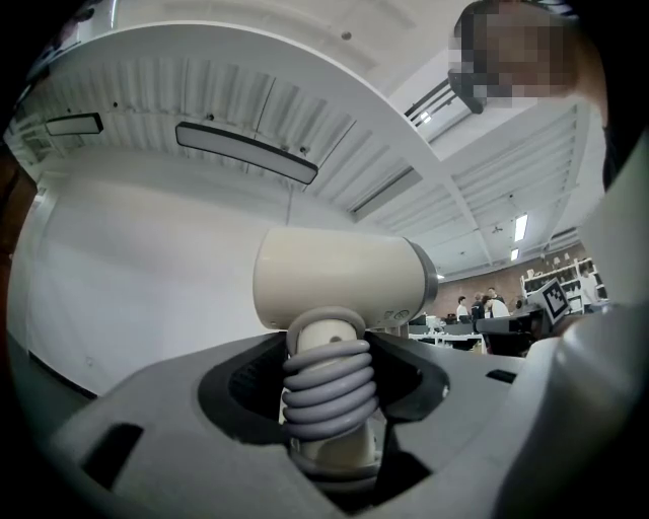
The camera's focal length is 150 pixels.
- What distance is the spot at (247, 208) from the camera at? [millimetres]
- ~1471 mm
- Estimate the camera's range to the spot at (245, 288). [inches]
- ~49.4 in
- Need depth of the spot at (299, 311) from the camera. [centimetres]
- ~9.4 cm
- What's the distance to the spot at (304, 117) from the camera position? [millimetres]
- ~1043 mm
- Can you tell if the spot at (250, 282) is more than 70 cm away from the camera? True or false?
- true
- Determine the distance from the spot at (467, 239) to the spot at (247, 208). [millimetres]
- ~4492 mm
